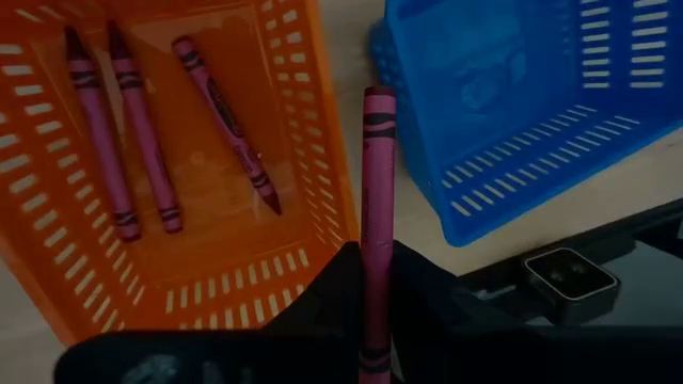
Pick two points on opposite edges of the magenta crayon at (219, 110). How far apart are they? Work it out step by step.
True size ≈ 9.1 cm
Endpoints: (179, 39), (279, 213)
Size in pixels = √((279 - 179)² + (213 - 39)²) = 201 px
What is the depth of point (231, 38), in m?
0.154
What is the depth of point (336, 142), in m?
0.128
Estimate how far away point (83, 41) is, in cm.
13.8
